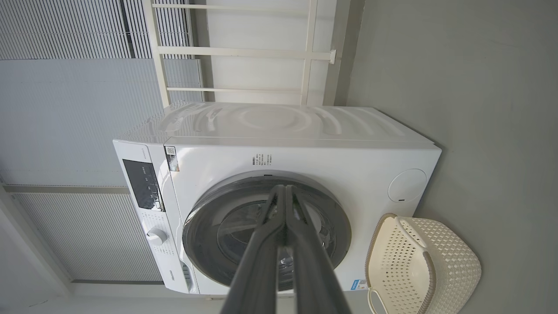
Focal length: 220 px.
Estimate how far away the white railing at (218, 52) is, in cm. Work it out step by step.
Real size: about 84.8 cm
Endpoints: (152, 53), (335, 52)
Size in pixels = sqrt((335 - 152)^2 + (53 - 52)^2) = 183 px
Depth = focal length * real size / size in pixels = 220 * 84.8 / 183 = 101.9 cm
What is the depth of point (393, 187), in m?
0.53
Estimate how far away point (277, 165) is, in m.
0.49
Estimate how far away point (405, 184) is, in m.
0.53
